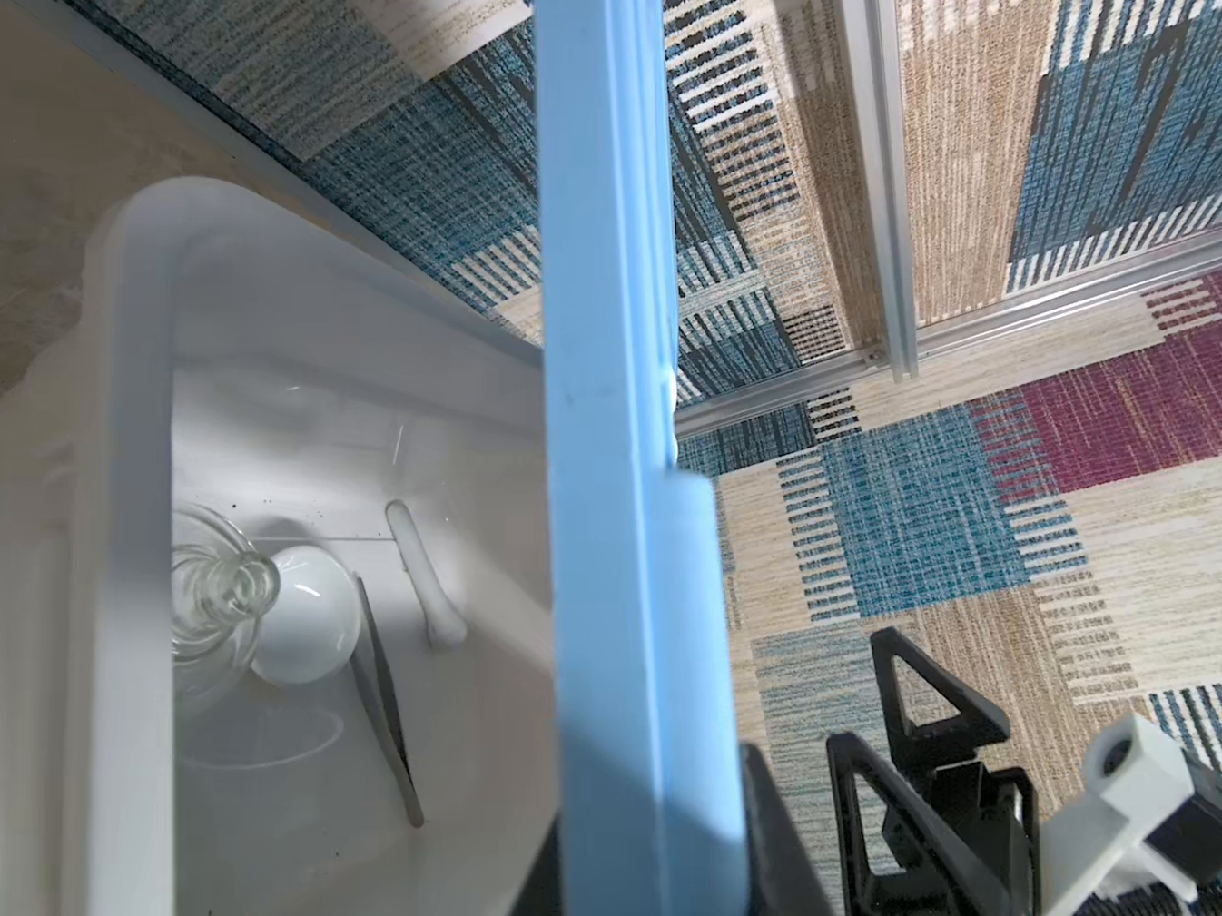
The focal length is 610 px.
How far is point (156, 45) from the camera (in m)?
0.35
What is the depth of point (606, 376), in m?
0.07
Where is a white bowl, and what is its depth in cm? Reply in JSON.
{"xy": [308, 613], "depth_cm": 32.4}
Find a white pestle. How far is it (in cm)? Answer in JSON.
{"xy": [420, 576], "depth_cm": 41.1}
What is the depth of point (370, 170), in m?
0.45
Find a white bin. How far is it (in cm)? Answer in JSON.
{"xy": [127, 471], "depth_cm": 13.2}
